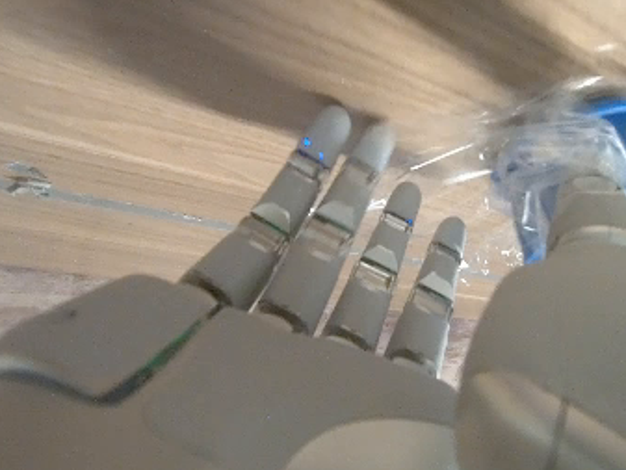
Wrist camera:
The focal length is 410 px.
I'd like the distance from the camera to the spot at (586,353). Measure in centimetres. 4.6
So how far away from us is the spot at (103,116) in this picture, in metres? 0.148
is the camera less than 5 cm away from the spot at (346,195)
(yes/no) No.
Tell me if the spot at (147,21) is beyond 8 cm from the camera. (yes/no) Yes.
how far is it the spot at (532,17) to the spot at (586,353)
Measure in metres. 0.076
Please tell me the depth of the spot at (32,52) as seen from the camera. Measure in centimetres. 12.4
